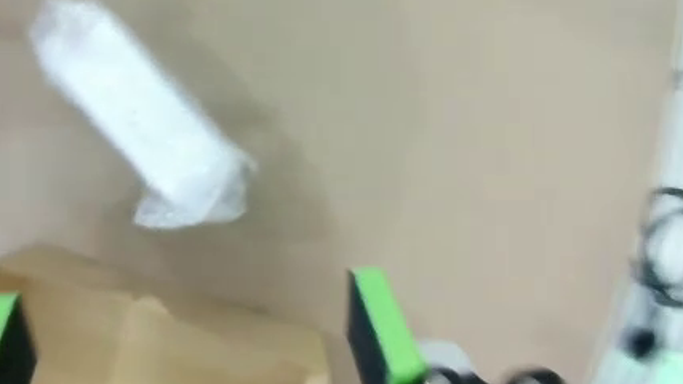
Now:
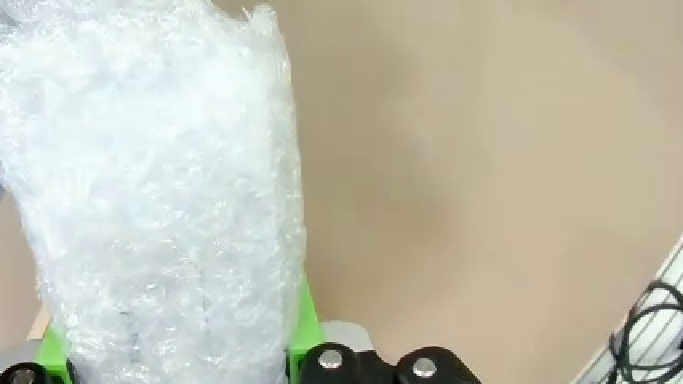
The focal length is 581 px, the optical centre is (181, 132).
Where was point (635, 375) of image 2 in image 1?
[675, 293]
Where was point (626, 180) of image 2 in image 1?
[583, 64]
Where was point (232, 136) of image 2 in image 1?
moved
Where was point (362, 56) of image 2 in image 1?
[250, 16]
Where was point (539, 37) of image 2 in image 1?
out of view
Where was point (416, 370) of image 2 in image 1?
on the gripper
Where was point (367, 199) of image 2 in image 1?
[301, 171]
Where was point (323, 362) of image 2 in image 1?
on the gripper
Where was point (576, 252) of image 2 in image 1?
[559, 160]
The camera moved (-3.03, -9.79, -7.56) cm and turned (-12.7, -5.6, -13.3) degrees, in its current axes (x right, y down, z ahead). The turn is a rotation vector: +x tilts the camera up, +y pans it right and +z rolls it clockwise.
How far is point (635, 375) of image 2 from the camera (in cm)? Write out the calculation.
Same point in image 1: (675, 293)
Lens distortion: too large to triangulate
Estimated depth ≈ 53.2 cm
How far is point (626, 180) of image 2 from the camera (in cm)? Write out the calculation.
Same point in image 1: (583, 64)
Lens distortion: too large to triangulate
Estimated depth ≈ 41.7 cm
